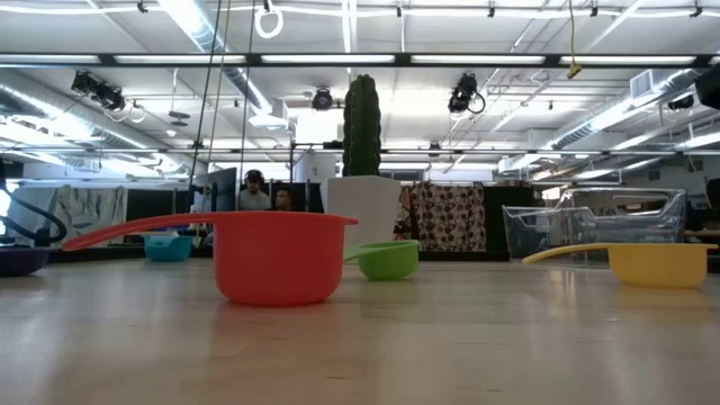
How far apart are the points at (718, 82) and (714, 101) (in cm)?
0.9
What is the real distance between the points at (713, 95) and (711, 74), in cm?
1.3
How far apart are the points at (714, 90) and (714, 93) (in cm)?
0.2
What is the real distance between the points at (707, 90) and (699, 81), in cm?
0.9
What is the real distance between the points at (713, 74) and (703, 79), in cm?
0.5
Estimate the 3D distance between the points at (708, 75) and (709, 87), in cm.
0.7
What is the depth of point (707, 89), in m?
0.190
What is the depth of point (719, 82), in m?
0.184
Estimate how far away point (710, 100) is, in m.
0.187
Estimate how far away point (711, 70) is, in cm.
19.0
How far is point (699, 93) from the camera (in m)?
0.197
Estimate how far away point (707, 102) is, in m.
0.188
